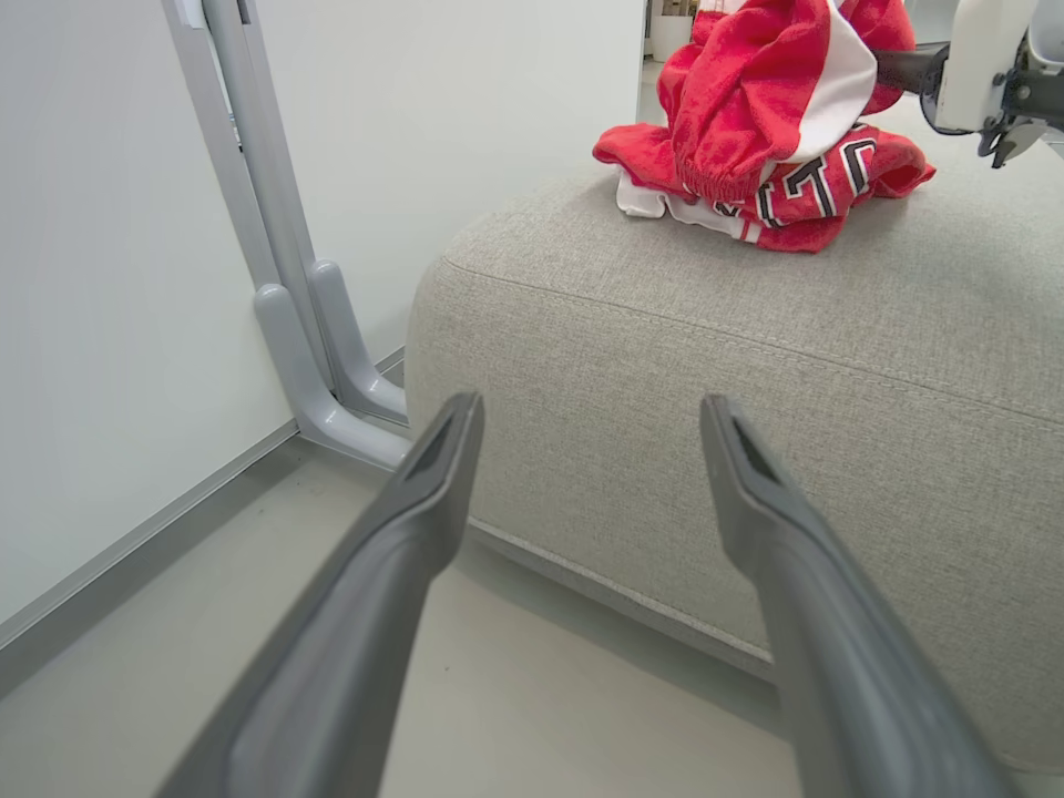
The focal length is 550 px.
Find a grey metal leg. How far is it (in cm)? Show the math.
Location: (331, 425)
Endpoints: (256, 315), (377, 465)
Apparent size = sqrt((377 - 256)^2 + (465 - 315)^2) = 193 px
Real size: about 18.9 cm
Distance = focal length * real size / apparent size = 550 * 18.9 / 193 = 53.9 cm
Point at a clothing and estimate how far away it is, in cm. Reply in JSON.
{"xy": [765, 156], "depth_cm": 29.4}
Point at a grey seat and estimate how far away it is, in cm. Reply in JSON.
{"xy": [1021, 428], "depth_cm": 24.5}
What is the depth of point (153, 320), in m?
0.440
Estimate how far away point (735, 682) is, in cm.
44.8
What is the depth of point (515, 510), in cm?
40.0
